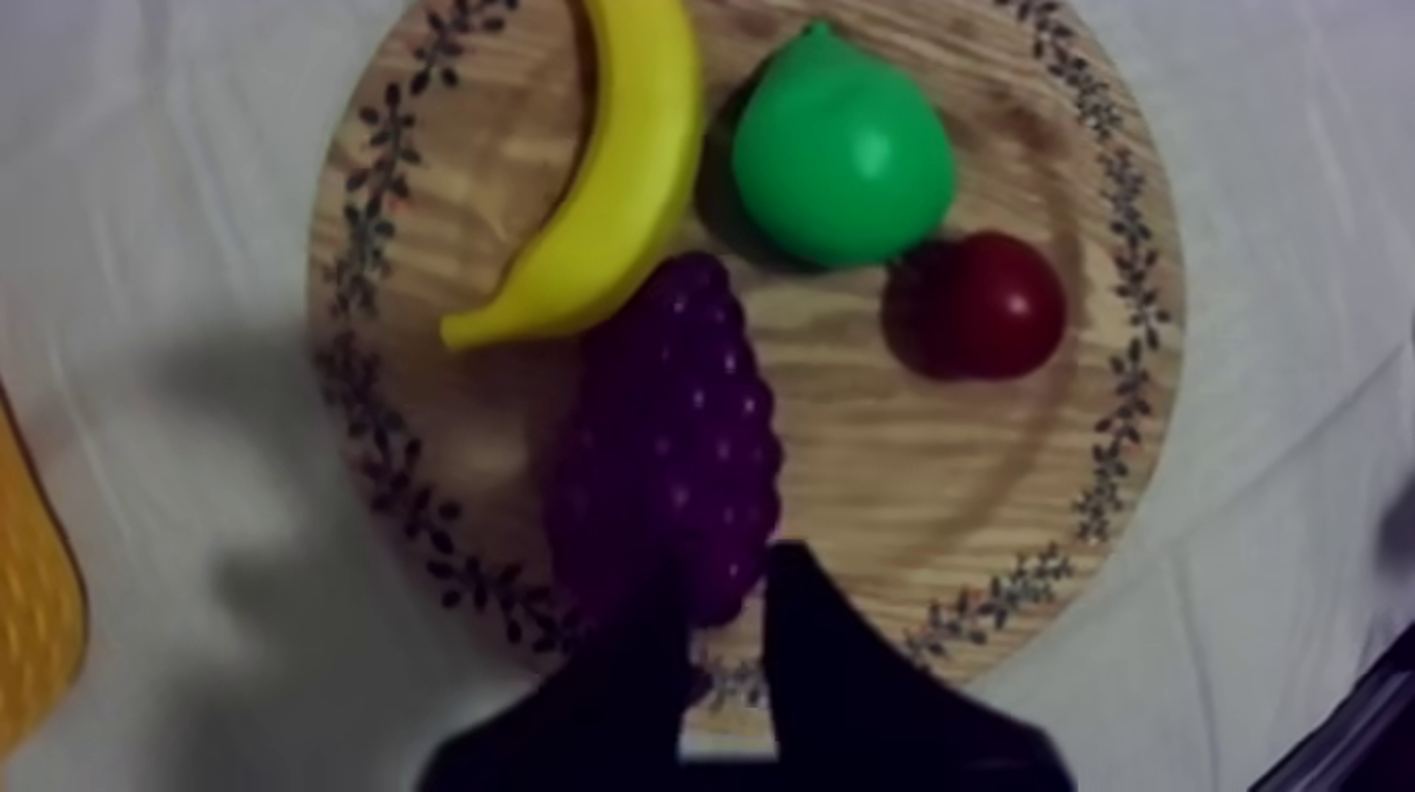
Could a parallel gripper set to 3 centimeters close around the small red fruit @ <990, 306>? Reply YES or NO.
NO
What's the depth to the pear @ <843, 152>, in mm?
219 millimeters
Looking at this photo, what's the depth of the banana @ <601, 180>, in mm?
235 millimeters
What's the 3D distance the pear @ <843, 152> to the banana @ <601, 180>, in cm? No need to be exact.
7 centimeters
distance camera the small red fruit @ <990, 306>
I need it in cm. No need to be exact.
24 centimeters
